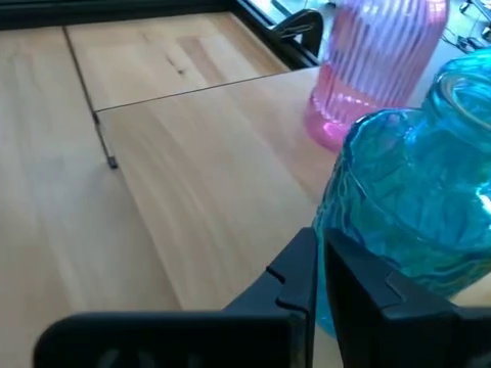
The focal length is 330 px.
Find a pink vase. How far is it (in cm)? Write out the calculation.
Location: (374, 51)
Edges: (325, 56), (417, 84)
Size in the image = √((417 − 325)² + (84 − 56)²) = 96 px
True size ≈ 5.6 cm
Distance = focal length × true size ÷ size in the image = 330 × 5.6 ÷ 96 = 19.2 cm
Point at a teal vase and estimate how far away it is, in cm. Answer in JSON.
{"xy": [440, 194], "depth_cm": 9.5}
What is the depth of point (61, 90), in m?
0.283
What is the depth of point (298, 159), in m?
0.215
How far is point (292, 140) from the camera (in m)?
0.225
